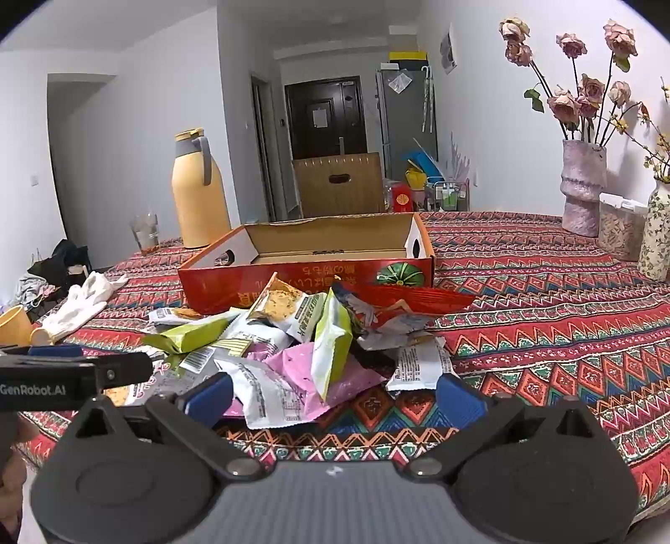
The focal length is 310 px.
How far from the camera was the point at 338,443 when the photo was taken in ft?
0.684

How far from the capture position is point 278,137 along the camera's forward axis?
3948mm

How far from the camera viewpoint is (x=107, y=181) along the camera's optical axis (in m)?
2.683

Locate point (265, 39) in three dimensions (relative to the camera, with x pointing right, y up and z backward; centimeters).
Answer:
(-98.3, 362.7, -308.1)

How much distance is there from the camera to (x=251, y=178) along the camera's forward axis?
313.2 centimetres

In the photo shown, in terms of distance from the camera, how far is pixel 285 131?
167.29 inches

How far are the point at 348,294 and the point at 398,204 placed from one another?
73.24 inches

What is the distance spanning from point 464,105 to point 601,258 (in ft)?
5.975

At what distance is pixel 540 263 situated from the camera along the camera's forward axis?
0.452 metres

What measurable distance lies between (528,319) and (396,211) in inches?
67.81

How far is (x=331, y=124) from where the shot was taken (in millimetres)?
4291

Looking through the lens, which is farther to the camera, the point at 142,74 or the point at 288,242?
the point at 142,74

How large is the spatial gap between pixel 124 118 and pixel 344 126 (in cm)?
318.7

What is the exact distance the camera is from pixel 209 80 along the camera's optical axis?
2.204 m

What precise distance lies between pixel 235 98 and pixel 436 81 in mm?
1987

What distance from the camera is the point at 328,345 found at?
213mm

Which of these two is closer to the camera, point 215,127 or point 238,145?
point 215,127

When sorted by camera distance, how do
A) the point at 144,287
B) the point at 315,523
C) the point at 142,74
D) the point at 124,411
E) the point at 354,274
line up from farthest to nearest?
the point at 142,74
the point at 144,287
the point at 354,274
the point at 124,411
the point at 315,523

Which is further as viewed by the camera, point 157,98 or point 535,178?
point 157,98

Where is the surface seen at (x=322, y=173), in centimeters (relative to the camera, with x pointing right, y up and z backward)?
(-6.2, 55.9, -127.4)

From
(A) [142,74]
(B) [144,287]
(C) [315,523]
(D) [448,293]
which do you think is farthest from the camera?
(A) [142,74]

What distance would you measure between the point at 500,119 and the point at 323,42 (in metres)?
3.741

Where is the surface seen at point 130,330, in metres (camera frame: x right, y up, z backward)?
(-0.300, -0.042, -0.383)
